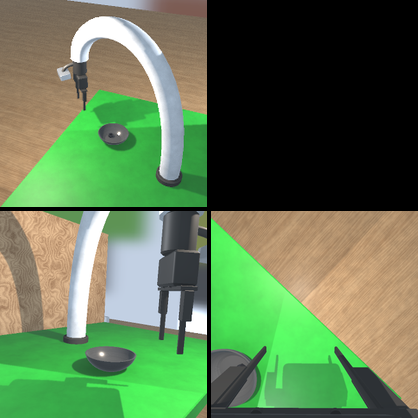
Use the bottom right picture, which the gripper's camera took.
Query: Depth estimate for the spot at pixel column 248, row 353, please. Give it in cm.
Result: 23.7
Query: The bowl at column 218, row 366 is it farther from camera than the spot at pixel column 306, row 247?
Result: no
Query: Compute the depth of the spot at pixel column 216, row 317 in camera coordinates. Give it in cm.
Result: 22.0
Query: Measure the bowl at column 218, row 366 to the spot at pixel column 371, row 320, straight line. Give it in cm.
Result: 103.7
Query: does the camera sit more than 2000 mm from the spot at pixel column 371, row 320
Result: no
